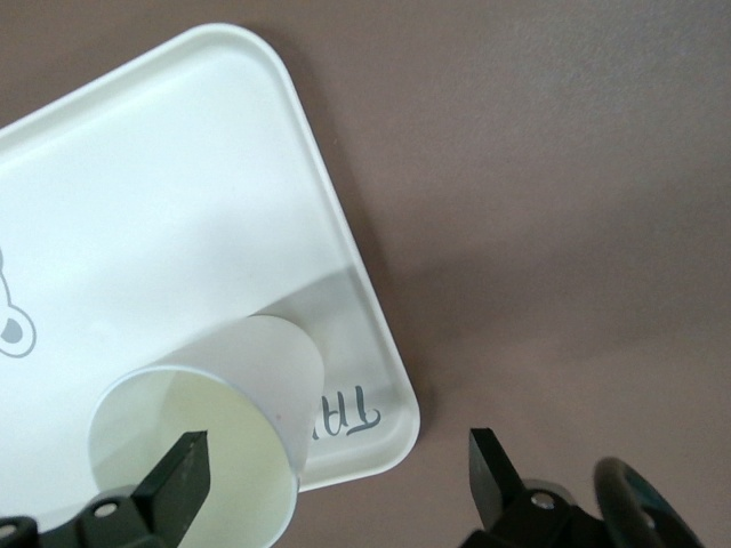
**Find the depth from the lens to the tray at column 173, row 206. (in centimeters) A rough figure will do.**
21 cm

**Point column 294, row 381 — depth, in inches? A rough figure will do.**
7 in

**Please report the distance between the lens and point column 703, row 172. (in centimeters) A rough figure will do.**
18 cm

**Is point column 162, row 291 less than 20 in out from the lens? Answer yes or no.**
yes

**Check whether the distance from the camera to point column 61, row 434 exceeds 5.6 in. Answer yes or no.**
yes

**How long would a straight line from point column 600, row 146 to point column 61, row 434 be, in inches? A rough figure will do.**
13 in

